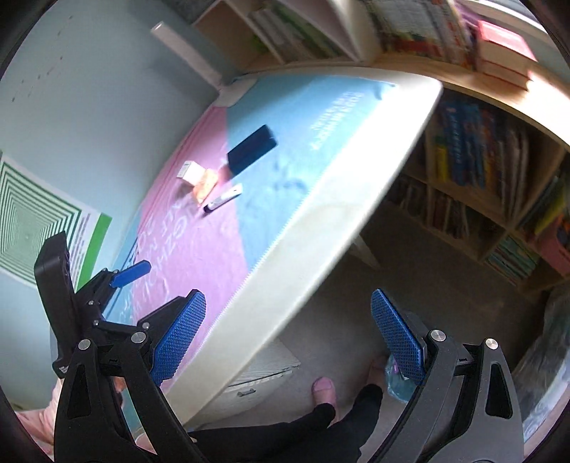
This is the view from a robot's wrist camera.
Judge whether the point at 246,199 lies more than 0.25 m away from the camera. Yes.
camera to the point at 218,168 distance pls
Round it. 0.41 m.
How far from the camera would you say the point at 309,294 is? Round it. 0.23 m.
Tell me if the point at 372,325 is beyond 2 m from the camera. No.
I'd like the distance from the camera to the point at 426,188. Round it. 0.63 m.
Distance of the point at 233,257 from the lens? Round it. 0.30 m.
